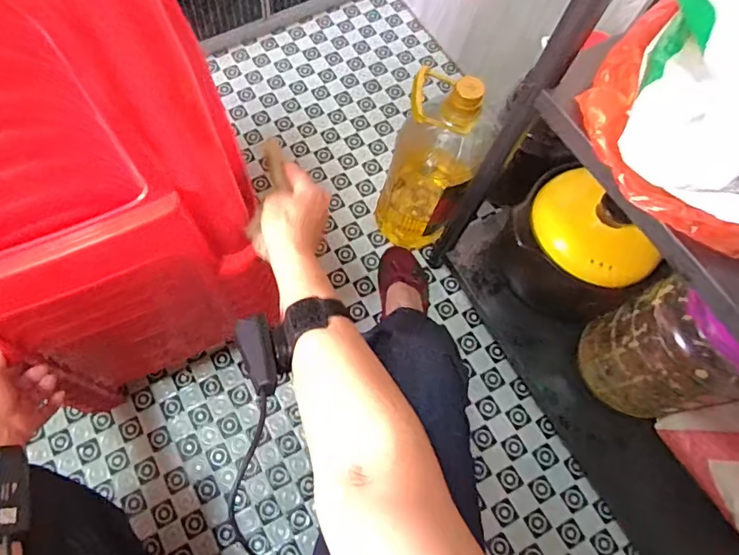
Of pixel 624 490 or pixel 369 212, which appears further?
pixel 369 212

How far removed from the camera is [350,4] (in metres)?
1.226

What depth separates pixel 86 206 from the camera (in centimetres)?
43.6

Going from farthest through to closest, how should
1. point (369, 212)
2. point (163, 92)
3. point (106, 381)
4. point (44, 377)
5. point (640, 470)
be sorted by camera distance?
1. point (369, 212)
2. point (640, 470)
3. point (106, 381)
4. point (44, 377)
5. point (163, 92)

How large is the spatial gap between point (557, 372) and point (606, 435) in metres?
0.128

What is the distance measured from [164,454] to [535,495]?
62.5 centimetres

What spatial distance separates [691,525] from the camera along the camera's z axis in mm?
782

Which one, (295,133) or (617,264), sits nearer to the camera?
(617,264)

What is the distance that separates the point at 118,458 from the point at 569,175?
0.845 meters

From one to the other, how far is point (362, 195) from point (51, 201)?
2.192 feet

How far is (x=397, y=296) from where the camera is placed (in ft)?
2.852

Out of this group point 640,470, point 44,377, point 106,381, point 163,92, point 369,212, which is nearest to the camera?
point 163,92

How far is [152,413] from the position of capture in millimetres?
805

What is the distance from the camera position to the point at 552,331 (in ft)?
2.763

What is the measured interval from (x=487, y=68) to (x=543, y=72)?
0.612 meters

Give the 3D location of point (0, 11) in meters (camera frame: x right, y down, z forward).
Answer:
(-0.205, -0.148, 0.255)

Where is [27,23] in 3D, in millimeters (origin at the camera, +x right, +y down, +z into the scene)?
(-197, -146, 265)

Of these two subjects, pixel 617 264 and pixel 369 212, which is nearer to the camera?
pixel 617 264

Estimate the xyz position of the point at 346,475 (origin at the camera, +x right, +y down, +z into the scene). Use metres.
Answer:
(-0.017, 0.138, 0.338)

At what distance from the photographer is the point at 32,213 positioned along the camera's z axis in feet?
1.352

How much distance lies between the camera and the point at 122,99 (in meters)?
0.340

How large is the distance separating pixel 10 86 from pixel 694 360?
0.732 m

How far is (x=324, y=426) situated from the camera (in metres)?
0.368
